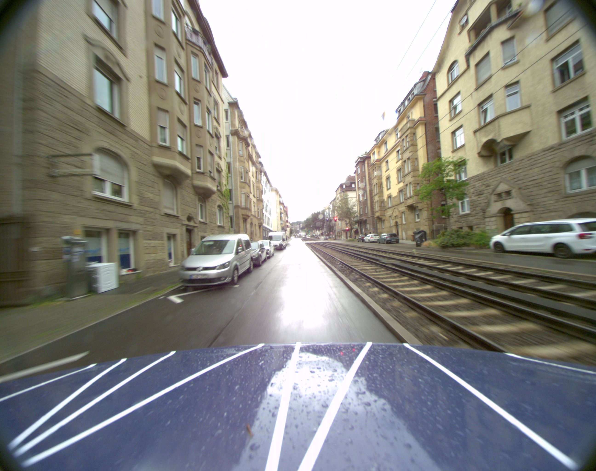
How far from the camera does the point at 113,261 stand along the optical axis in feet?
25.2

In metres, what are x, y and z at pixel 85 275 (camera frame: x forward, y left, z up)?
(6.30, 6.42, -1.14)

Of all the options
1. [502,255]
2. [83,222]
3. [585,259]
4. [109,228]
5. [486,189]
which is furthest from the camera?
[486,189]

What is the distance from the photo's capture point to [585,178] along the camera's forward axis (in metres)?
11.9

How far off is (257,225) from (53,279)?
97.1ft

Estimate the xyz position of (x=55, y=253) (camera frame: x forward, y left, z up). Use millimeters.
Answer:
(5900, 6854, -445)

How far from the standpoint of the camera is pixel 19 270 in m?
5.40

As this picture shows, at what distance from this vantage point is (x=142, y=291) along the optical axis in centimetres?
702

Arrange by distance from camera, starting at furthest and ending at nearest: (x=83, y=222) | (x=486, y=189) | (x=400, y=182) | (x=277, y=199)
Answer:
(x=277, y=199) > (x=400, y=182) > (x=486, y=189) > (x=83, y=222)

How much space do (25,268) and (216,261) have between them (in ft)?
15.1

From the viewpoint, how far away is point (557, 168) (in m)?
12.8

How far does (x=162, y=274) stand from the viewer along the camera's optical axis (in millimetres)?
10286

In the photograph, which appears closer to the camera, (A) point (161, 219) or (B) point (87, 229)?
(B) point (87, 229)

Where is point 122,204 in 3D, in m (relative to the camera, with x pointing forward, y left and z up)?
(8.53, 7.20, 1.35)

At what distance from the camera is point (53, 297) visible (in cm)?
575

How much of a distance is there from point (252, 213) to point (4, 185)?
26445 millimetres

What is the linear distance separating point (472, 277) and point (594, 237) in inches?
262

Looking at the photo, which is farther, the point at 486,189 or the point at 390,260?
the point at 486,189

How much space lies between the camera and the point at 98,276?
639 centimetres

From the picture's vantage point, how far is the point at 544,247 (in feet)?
31.7

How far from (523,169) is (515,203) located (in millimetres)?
2359

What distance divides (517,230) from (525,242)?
840 millimetres

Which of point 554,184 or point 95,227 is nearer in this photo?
point 95,227
